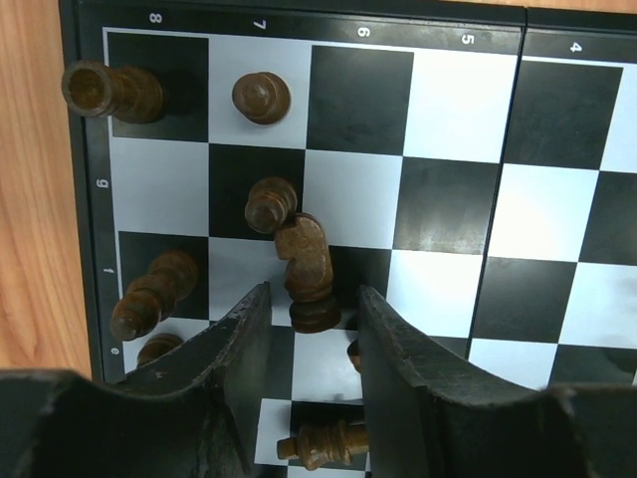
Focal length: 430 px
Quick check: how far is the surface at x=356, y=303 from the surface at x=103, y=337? I get 9.6 centimetres.
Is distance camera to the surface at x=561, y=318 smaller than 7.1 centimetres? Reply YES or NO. NO
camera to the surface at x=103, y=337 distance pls Roughly 16.0 centimetres.
